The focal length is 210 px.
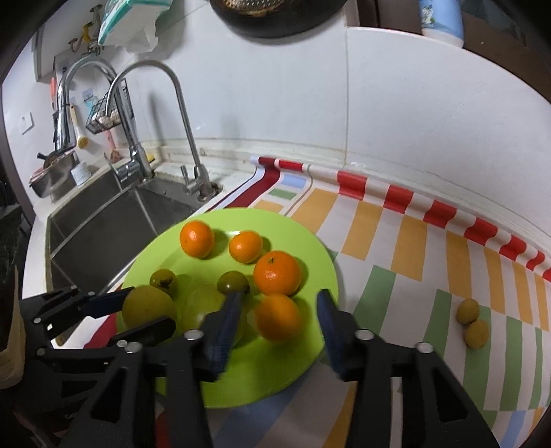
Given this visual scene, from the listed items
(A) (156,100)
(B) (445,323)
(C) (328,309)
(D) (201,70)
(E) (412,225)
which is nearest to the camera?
(C) (328,309)

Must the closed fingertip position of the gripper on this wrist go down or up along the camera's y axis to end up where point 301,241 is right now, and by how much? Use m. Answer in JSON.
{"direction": "up", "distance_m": 0.032}

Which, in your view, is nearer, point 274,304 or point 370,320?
point 274,304

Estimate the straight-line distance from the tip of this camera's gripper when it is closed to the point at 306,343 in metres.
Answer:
0.046

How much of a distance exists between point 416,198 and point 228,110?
13.41 inches

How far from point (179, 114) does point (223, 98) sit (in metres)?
0.156

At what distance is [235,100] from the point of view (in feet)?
1.015

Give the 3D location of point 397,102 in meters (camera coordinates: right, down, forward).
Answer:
(0.145, -0.164, 0.190)

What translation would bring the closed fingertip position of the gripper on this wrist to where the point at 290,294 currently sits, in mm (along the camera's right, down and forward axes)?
(9, 14, 52)

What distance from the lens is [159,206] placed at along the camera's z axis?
14.74 inches

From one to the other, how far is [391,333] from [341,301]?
2.18 inches

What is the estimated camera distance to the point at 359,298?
0.180 metres

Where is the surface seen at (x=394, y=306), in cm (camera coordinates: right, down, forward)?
(10.7, 6.4, 16.8)

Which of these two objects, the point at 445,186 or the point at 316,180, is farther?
the point at 316,180

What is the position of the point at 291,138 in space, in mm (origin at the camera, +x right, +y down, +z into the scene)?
(20, -157, 310)

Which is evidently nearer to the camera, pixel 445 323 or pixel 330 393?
pixel 330 393

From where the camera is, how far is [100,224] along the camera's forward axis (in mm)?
365

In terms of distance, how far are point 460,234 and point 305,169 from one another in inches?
9.85

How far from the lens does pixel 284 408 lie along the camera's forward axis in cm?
11.6

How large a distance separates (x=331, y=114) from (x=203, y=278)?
0.263 meters

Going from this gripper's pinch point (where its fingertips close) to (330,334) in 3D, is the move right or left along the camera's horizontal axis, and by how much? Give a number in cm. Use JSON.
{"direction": "right", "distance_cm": 2.1}

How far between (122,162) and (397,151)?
933 millimetres

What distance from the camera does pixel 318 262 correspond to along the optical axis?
195mm

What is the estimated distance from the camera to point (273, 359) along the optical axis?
0.135m

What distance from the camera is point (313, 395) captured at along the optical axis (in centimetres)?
12.3

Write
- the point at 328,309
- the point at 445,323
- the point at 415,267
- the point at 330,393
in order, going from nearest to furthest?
the point at 328,309, the point at 330,393, the point at 445,323, the point at 415,267

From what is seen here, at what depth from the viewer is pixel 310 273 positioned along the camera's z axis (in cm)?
18.9
